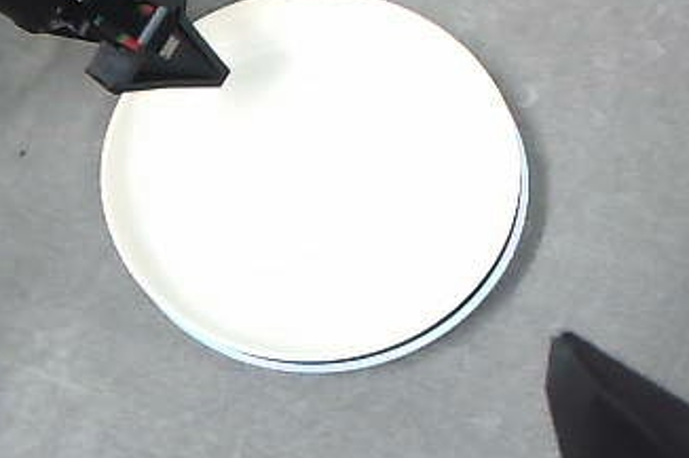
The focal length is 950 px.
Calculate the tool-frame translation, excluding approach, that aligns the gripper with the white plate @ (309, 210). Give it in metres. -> right by 0.021, down by 0.134
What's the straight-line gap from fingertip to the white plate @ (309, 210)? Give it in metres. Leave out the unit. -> 0.355
